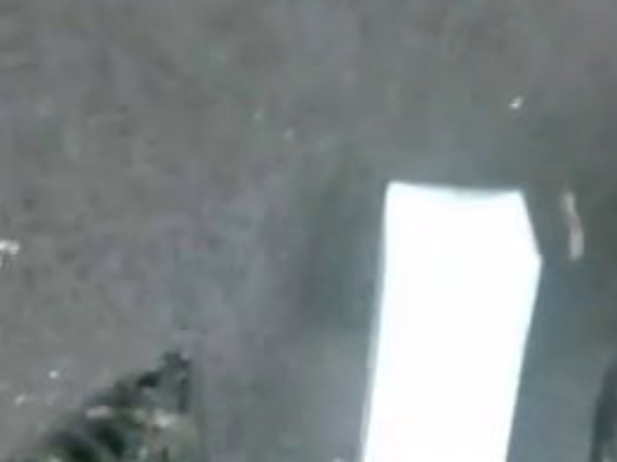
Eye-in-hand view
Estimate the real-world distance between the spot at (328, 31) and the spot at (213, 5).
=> 13 mm
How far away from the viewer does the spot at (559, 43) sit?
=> 117 mm
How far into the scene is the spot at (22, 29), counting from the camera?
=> 119 mm
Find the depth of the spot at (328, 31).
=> 118 mm
